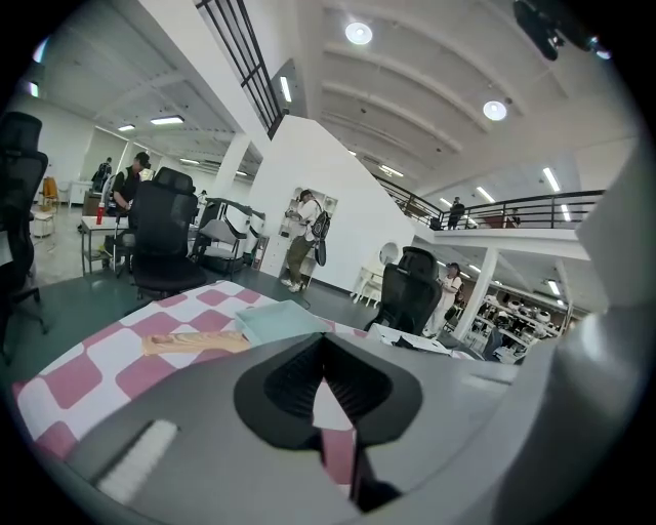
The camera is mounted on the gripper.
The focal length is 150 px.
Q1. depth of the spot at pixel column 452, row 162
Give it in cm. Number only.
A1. 452.7

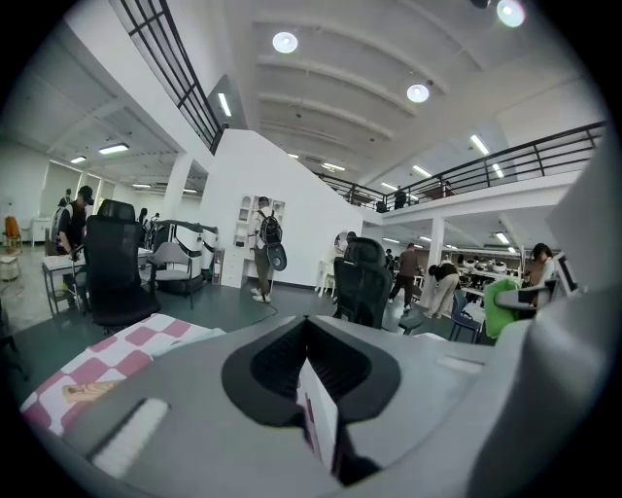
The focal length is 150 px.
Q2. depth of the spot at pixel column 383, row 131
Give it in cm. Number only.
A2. 470.0

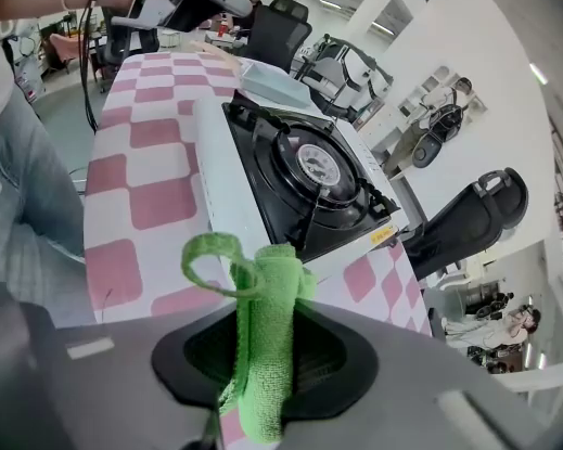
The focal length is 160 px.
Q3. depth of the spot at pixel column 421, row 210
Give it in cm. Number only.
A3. 247.1

